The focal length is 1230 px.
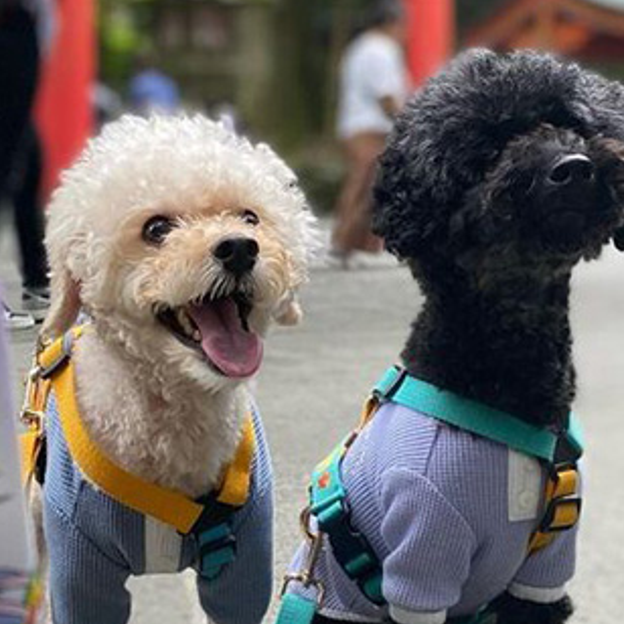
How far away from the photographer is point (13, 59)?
3518 millimetres

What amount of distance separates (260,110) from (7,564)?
1600cm

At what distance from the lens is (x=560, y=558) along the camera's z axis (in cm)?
161

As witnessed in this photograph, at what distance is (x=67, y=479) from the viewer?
4.83ft

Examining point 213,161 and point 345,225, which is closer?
point 213,161

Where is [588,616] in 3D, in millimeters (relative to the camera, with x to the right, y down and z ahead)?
(599, 660, 2675)

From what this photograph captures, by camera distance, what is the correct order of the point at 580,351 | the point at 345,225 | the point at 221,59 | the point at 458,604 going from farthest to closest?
the point at 221,59 > the point at 580,351 > the point at 345,225 > the point at 458,604

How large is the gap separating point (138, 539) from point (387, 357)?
55cm

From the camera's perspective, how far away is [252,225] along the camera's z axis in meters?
1.40

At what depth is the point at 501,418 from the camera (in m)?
1.51

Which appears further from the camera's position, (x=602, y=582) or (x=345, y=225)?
(x=602, y=582)

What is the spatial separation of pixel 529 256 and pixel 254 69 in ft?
47.9

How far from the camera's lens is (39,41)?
11.7ft

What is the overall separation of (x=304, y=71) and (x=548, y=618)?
16909 millimetres

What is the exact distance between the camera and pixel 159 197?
1.38m

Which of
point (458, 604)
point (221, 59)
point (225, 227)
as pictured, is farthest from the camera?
point (221, 59)

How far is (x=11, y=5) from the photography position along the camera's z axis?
11.4 feet

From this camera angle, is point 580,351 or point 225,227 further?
point 580,351

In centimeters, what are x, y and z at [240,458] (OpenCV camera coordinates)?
(-9, 18, 149)

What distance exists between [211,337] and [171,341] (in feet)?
0.16

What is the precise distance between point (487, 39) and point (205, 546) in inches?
654

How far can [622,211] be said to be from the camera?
1.47 meters

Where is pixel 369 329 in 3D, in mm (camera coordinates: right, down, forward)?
(88, 26, 1883)
